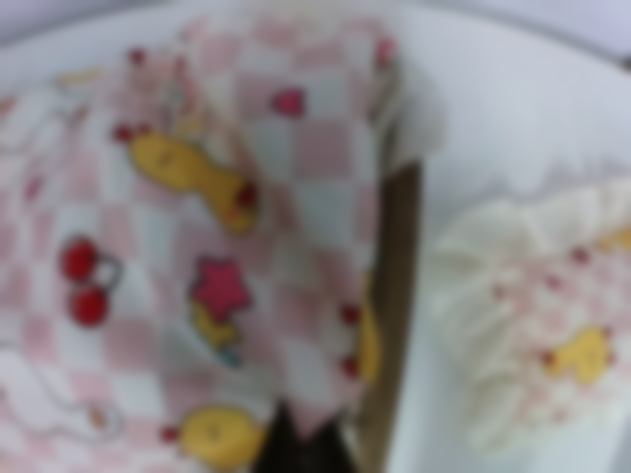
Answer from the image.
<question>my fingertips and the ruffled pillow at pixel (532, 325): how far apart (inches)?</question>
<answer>Measured from the fingertips, the ruffled pillow at pixel (532, 325) is 6.2 inches away.</answer>
